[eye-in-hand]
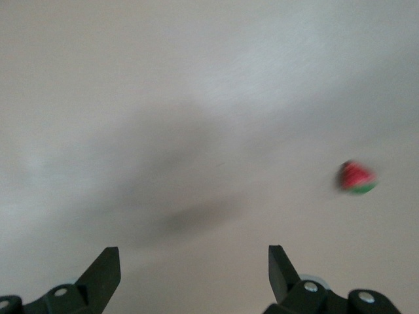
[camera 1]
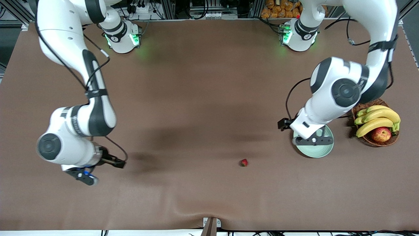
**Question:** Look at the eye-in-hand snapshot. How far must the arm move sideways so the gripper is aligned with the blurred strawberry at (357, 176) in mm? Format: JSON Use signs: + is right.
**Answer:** {"right_mm": 181}

